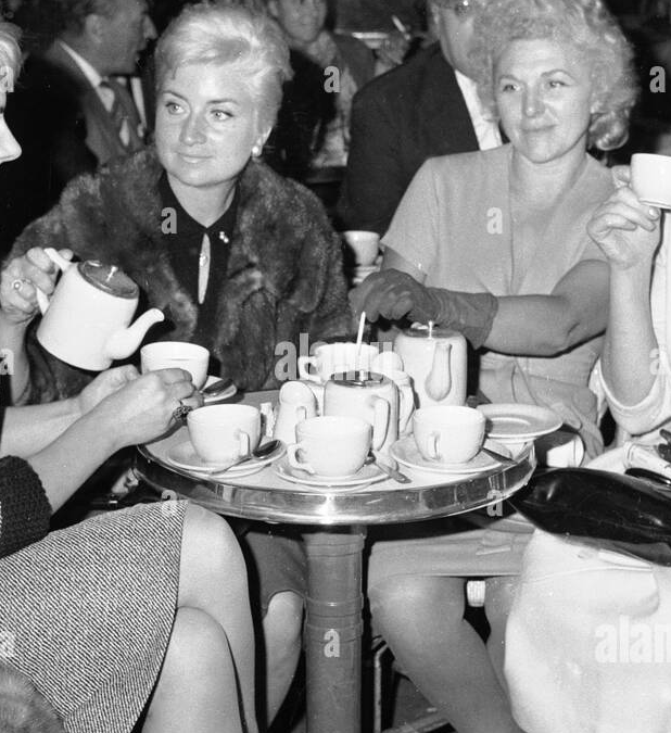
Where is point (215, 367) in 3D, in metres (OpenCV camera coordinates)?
(-0.24, 0.00, 3.11)

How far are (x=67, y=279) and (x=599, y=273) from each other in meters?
1.18

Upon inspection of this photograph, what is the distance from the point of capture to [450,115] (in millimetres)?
4458

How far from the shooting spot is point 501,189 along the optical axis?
131 inches

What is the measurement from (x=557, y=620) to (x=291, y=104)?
135 inches

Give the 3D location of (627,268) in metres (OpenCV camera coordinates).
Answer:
(0.51, -0.17, 2.73)

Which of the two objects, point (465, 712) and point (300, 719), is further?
point (300, 719)

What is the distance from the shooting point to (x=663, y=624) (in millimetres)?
2552

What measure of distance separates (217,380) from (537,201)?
96cm

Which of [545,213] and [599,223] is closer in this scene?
[599,223]

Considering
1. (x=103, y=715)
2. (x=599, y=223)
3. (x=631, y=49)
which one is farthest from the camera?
(x=631, y=49)

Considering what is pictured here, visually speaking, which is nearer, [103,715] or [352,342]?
[103,715]

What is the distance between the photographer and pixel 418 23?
672 centimetres

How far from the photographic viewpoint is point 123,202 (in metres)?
3.10

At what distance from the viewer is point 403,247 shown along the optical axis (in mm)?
3388

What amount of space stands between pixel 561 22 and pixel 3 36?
1223mm

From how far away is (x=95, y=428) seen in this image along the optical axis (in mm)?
2308

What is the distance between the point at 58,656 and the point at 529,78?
1581 mm

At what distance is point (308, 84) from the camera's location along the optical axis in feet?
19.4

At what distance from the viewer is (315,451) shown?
229 cm

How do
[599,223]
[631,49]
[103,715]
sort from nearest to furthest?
[103,715]
[599,223]
[631,49]

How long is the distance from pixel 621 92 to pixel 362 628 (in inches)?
50.2

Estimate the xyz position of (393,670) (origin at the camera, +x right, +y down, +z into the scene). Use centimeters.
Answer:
(13, 67, 341)
